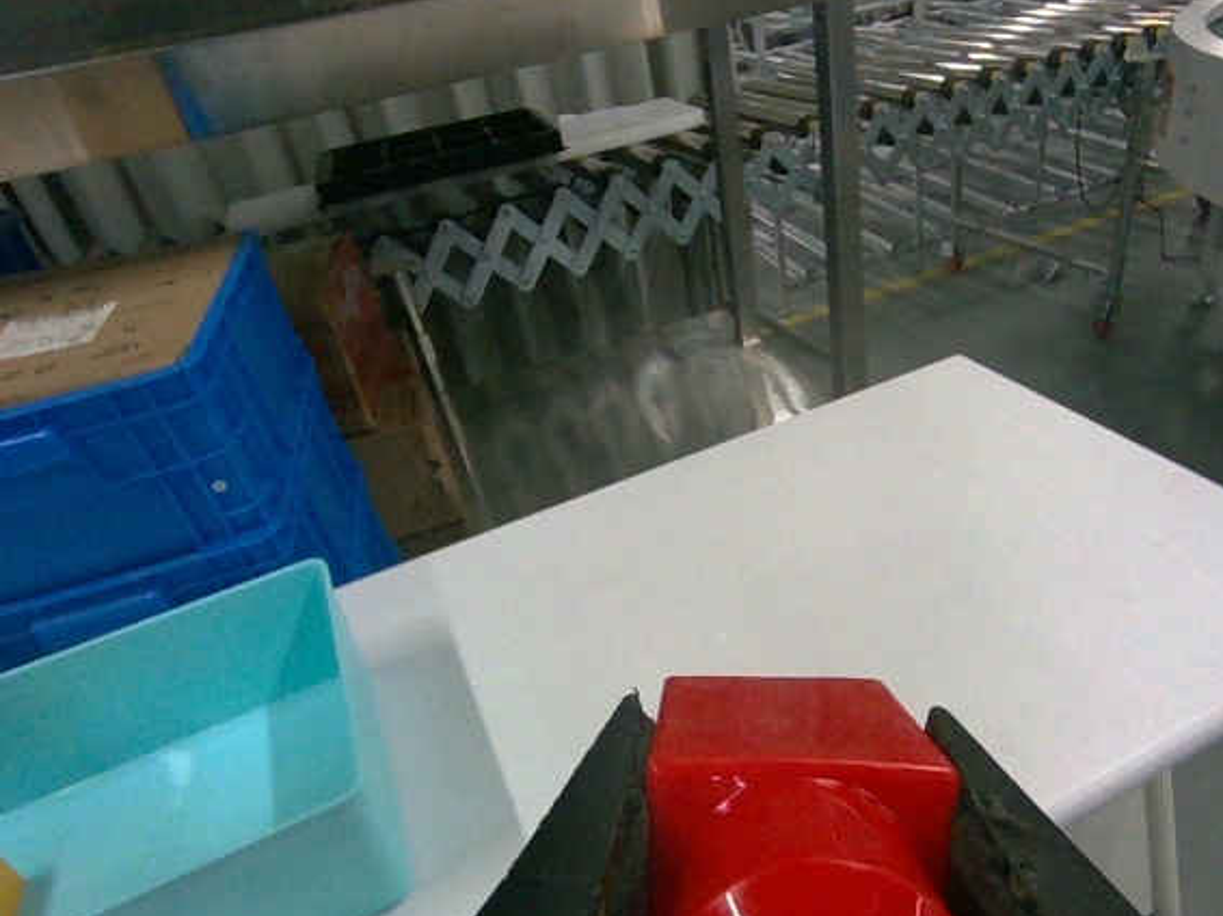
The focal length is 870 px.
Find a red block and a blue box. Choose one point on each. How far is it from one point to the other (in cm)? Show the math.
Red block: at (800, 860), depth ≈ 7.2 cm
Blue box: at (184, 739), depth ≈ 62.0 cm
Difference in the image plane ≈ 40.0 cm
Depth difference = 62.0 - 7.2 = 54.8 cm
Distance = √(difference in the image plane² + depth difference²) = √(40.0² + 54.8²) = 67.8 cm
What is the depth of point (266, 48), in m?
0.83
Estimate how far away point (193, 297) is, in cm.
82.8
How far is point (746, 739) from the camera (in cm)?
9.1
